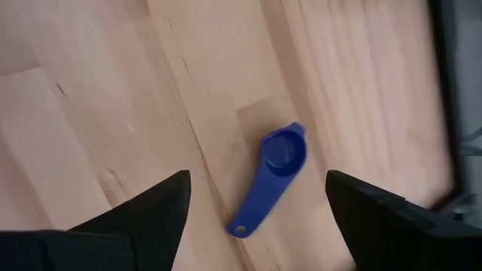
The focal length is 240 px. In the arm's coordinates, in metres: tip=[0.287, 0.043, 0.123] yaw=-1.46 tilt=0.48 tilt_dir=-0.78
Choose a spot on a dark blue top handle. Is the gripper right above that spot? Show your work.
Dark blue top handle: pixel (283, 144)
Where the gripper would land: (197, 147)
Error right in the picture ≈ 0.093 m
Error up in the picture ≈ 0.001 m
Picture right, in the arm's axes = (cos(yaw), sin(yaw)) = (cos(-1.46), sin(-1.46)) = (0.111, -0.994)
Picture up, in the arm's axes = (-sin(yaw), cos(yaw)) = (0.994, 0.111)
Move = error right × picture right + error up × picture up = 0.093 × (0.111, -0.994) + 0.001 × (0.994, 0.111) = (0.011, -0.092) m
Goal = tip + move = (0.287, 0.043) + (0.011, -0.092) = (0.298, -0.049) m
Length of the move = √(0.011² + (-0.092)²) = 0.093 m
Lined up (within 0.02 m)? 0.093 ≥ 0.02, so no
